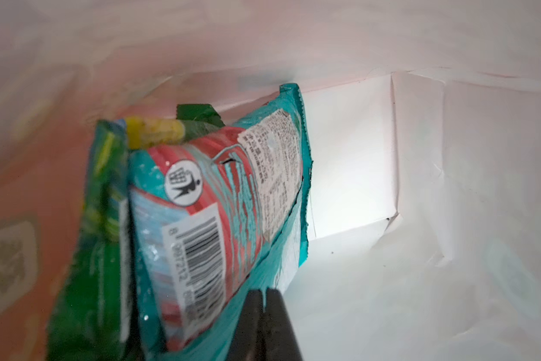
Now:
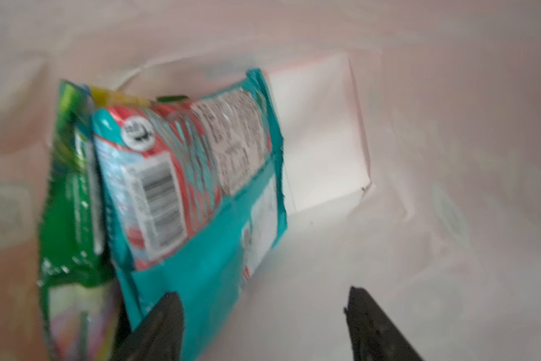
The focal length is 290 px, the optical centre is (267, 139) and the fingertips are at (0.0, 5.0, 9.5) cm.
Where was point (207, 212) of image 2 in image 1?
[247, 267]
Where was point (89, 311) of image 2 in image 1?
out of view
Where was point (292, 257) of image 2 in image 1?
[311, 292]
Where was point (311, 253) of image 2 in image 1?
[333, 288]
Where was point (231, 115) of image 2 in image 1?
[275, 145]
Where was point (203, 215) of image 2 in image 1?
[243, 271]
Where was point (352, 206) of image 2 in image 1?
[376, 237]
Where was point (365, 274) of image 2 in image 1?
[397, 323]
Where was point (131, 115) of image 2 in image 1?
[177, 160]
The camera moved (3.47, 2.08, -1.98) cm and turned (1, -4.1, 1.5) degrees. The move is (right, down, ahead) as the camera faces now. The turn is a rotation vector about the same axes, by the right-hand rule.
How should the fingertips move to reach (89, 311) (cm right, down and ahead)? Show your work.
In image 1: out of view, so can't triangulate
Depth ≈ 10.2 cm
Right of the camera ≈ -6.3 cm
Down from the camera ≈ 5.6 cm
Offset = (right, down, depth) - fingertips = (-6.3, 5.6, 10.2) - (0.0, 5.0, 9.5) = (-6.3, 0.6, 0.7) cm
Between the fingers? no
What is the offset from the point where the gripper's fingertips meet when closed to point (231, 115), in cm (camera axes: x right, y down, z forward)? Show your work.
In image 1: (275, 145)
Lens distortion: small
Without the rotation = (275, 145) rotated by (-1, 4.1, -1.5) degrees = (296, 150)
Parallax in x = 296 - 231 = 65 px
Pixels from centre = 296 - 267 = 29 px
Depth = (focal length * move right - pixels from centre * move ahead) / parallax = (290 * 3.47 - 29 * (-1.98)) / 65 = (1006.3 - (-57.42)) / 65 = 1063.72 / 65 = 16.4 cm
Right of the camera = (x - centre x) * depth / focal length = (231 - 267) * 16.4 / 290 = -2.0 cm
Down from the camera = (y - centre y) * depth / focal length = (115 - 139) * 16.4 / 290 = -1.4 cm
Offset = (right, down, depth) - fingertips = (-2.0, -1.4, 16.4) - (0.0, 5.0, 9.5) = (-2.0, -6.4, 6.9) cm
Between the fingers? no
